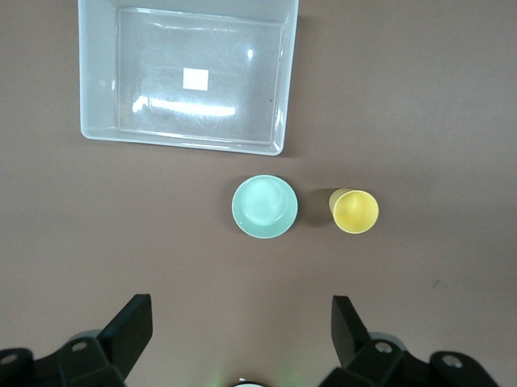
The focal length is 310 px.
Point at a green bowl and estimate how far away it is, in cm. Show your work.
Pixel: (264, 203)
Opposite edges: (232, 206), (297, 206)
Span in the image = 297 - 232 = 65 px
True span ≈ 12.4 cm
Depth = focal length · true span / span in the image = 310 · 12.4 / 65 = 59.1 cm
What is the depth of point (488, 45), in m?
0.56
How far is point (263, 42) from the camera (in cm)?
55.6
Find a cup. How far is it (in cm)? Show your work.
Pixel: (354, 209)
Opposite edges: (353, 189), (353, 233)
Span in the image = 233 - 189 = 44 px
True span ≈ 8.0 cm
Depth = focal length · true span / span in the image = 310 · 8.0 / 44 = 56.4 cm
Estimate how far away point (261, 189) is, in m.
0.61
